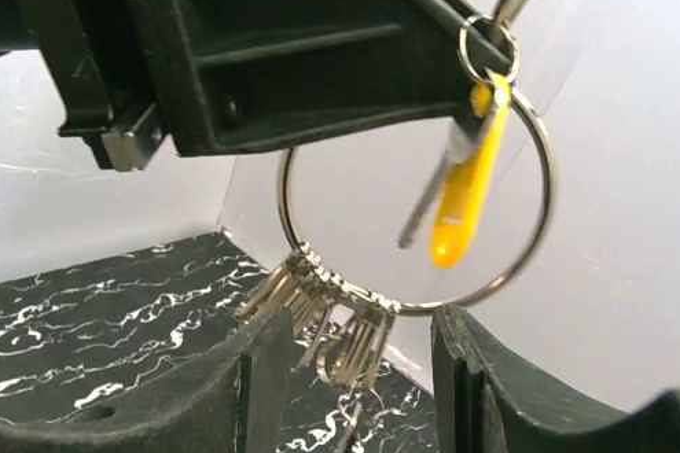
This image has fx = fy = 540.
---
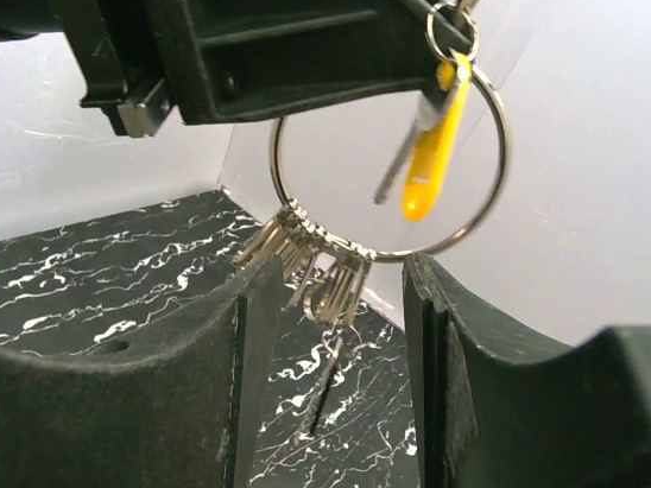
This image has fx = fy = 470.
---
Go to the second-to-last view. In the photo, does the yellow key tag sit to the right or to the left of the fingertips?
Right.
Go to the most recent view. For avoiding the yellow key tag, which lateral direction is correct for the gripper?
Left.
